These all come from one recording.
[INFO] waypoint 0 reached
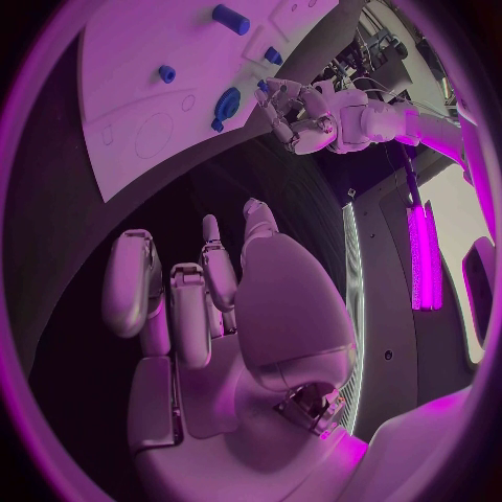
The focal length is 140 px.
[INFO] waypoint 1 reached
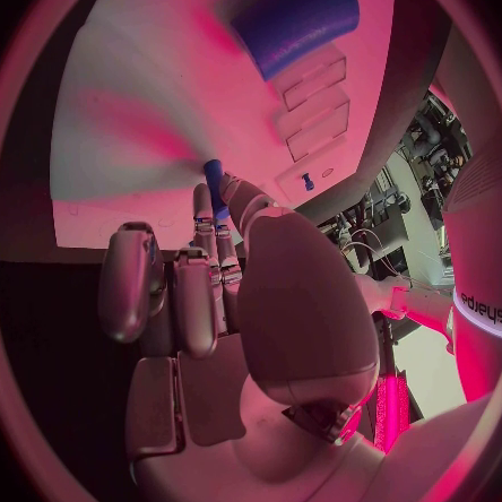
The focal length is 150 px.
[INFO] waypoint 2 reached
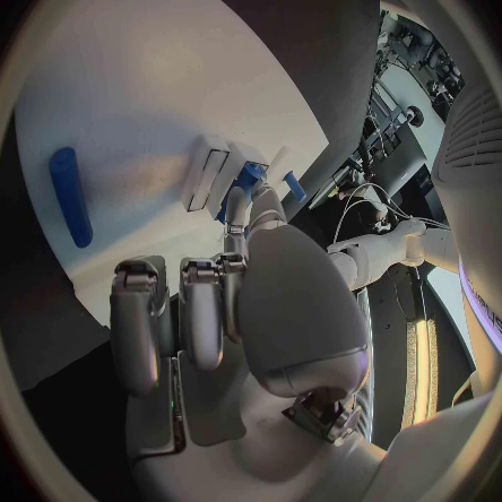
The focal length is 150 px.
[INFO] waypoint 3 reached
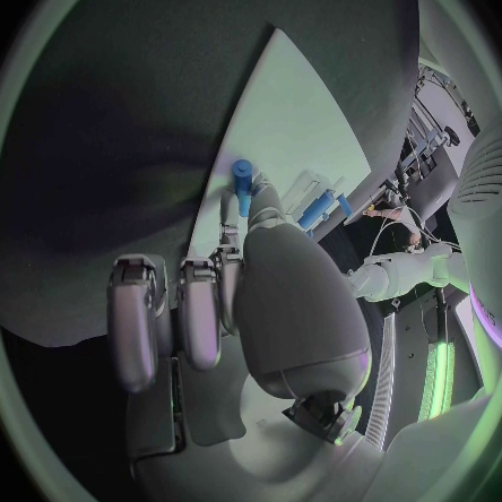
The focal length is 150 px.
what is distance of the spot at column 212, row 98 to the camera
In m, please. Around 0.06 m
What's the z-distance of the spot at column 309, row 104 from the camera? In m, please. Around 0.09 m
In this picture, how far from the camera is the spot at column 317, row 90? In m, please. Around 0.08 m
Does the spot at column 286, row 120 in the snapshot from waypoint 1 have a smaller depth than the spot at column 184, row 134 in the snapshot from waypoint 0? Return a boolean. True
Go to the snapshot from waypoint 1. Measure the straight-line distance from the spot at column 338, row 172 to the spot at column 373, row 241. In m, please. Around 1.35 m
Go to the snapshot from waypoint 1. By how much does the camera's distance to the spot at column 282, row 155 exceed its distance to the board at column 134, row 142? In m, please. Around 0.08 m
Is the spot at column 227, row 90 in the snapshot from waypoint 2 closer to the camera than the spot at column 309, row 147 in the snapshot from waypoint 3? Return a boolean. True
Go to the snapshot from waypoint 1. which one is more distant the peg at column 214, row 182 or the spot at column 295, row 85 The peg at column 214, row 182
